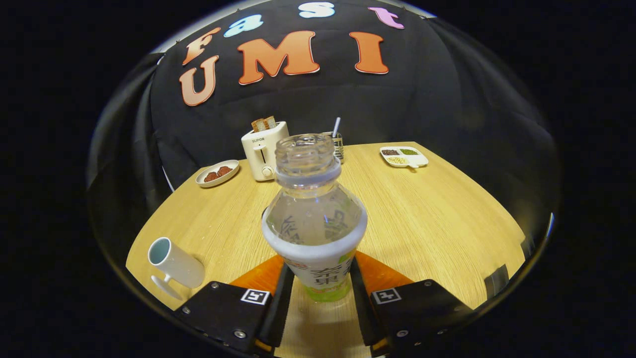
Operator: Let me know the depth of the small plate @ (217, 173).
[1] 54.8 cm
[2] 88.1 cm
Robot: 1
Operator: Judging from the image, how far is the bottle @ (318, 219) from the table @ (437, 223)?
[1] 47.0 cm
[2] 14.3 cm
[3] 7.9 cm
[4] 25.9 cm
Robot: 4
Operator: Estimate depth: the cream toaster @ (264, 149).
[1] 23.1 cm
[2] 8.0 cm
[3] 39.3 cm
[4] 13.6 cm
Robot: 3
Operator: How much distance separates the camera from the table @ (437, 223)?
[1] 12.1 cm
[2] 22.8 cm
Robot: 2
Operator: The spot at pixel (281, 90) to the cream toaster @ (264, 149), how far?
[1] 34.9 cm
[2] 17.8 cm
Robot: 1
Operator: What is the distance between the camera and the bottle @ (318, 219)?
[1] 7.9 cm
[2] 12.1 cm
Robot: 1
Operator: If you measured straight from the small plate @ (217, 173) to the white divided dish @ (403, 156) with a ruler, what would you get?
[1] 162.1 cm
[2] 104.7 cm
[3] 67.7 cm
Robot: 3
